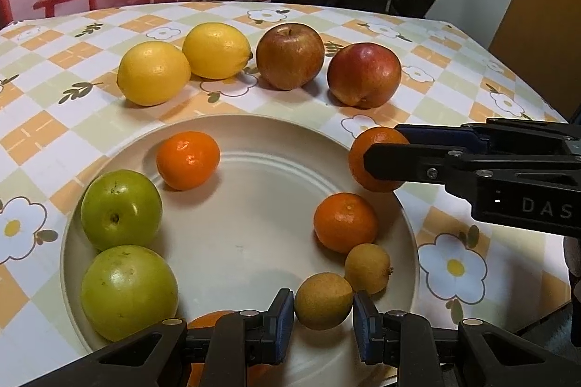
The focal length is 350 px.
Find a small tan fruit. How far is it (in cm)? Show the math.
Location: (324, 297)
Endpoints: (323, 272), (323, 329)
Span in the image = 329 - 272 = 57 px
Real span ≈ 2.5 cm
Distance = focal length × real span / span in the image = 350 × 2.5 / 57 = 15.4 cm
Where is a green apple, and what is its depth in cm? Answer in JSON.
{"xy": [129, 286], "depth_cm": 12.6}
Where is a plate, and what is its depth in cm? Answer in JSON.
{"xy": [235, 238], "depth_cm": 20.0}
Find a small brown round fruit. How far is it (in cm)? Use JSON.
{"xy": [290, 52], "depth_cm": 27.7}
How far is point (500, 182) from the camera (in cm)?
12.3
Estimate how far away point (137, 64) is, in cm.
22.6
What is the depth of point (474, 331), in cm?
8.9
